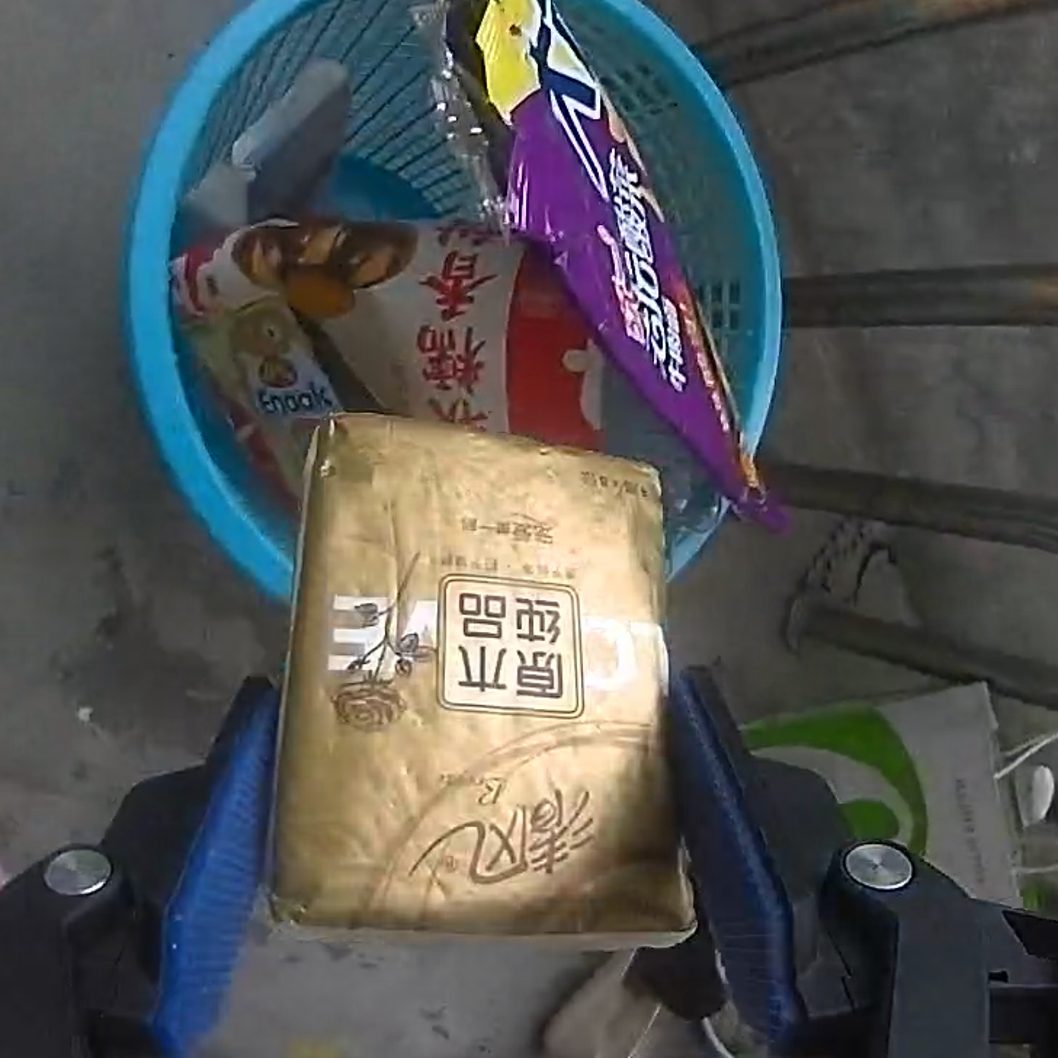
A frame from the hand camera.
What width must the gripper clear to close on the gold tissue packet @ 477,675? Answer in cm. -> Around 4.9 cm across.
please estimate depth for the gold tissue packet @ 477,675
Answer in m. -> That's 0.112 m.
